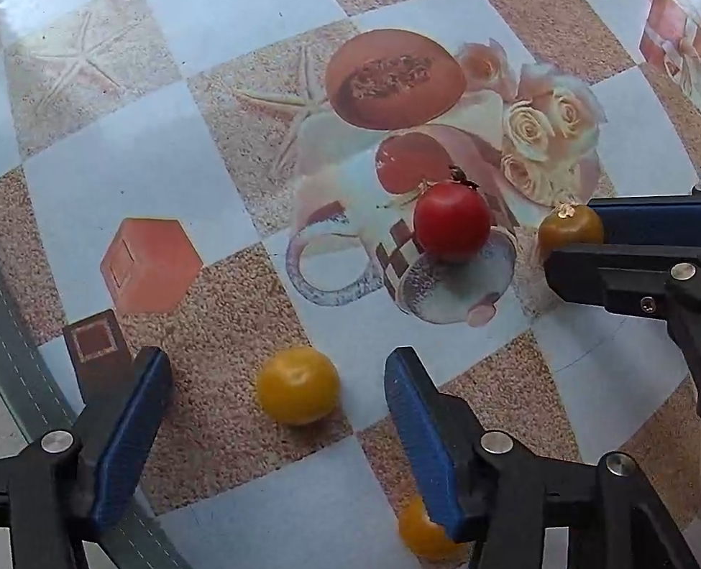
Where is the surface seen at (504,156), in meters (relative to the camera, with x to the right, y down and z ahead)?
(0.055, -0.043, 0.145)

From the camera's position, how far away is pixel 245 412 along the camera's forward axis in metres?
0.122

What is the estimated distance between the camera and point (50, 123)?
122 millimetres

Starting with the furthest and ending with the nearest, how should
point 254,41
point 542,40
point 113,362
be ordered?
point 542,40
point 254,41
point 113,362

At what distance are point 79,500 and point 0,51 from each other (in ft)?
0.584

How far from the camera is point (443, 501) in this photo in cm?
7.8

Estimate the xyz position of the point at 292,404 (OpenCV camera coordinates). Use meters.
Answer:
(-0.014, 0.030, 0.108)

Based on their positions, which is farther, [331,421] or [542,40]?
[542,40]

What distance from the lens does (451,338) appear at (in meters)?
0.134

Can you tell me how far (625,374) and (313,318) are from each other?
0.391ft

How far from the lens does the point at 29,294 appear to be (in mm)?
115

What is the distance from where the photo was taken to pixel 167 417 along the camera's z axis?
11.8 centimetres

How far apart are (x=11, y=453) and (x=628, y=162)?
0.827 ft

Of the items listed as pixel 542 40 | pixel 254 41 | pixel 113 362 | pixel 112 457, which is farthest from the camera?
pixel 542 40

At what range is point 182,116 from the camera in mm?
130

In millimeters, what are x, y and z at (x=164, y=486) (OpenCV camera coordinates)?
(-53, 62, 115)

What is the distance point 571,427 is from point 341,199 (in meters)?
0.112

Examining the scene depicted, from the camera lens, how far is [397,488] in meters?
0.126

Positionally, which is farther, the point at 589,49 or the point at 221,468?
the point at 589,49

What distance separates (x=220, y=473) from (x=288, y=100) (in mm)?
120

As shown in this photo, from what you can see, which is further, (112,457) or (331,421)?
(331,421)

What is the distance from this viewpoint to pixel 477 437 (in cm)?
8.7

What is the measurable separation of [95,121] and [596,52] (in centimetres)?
21.4
